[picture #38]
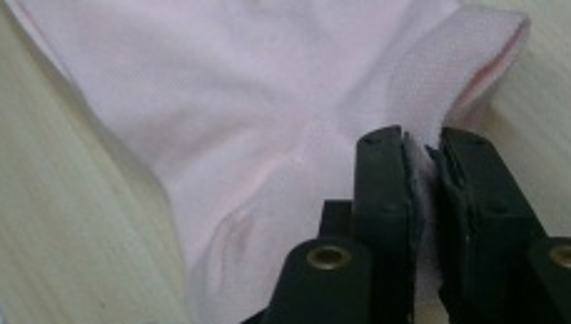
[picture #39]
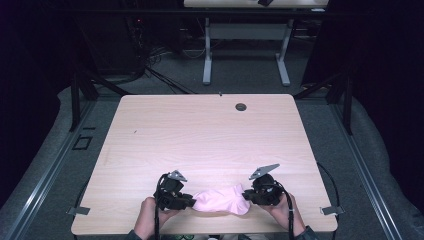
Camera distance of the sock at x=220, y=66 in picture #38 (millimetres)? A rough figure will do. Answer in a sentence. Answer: The sock at x=220, y=66 in picture #38 has a depth from the camera of 128 millimeters.
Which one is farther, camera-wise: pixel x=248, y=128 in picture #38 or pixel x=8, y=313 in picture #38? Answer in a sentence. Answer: Checking pixel x=248, y=128 in picture #38 against pixel x=8, y=313 in picture #38, the farther from the camera turns out to be pixel x=8, y=313 in picture #38.
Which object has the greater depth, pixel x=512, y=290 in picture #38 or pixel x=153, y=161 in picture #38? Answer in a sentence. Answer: Looking at pixel x=512, y=290 in picture #38 and pixel x=153, y=161 in picture #38, the one further back is pixel x=153, y=161 in picture #38.
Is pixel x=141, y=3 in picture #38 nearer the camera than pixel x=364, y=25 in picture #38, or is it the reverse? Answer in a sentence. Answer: Of the two, pixel x=141, y=3 in picture #38 and pixel x=364, y=25 in picture #38, the one nearest the camera is pixel x=364, y=25 in picture #38.
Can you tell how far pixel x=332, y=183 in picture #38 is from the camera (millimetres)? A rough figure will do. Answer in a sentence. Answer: The z-distance from the camera to pixel x=332, y=183 in picture #38 is 102 millimeters.
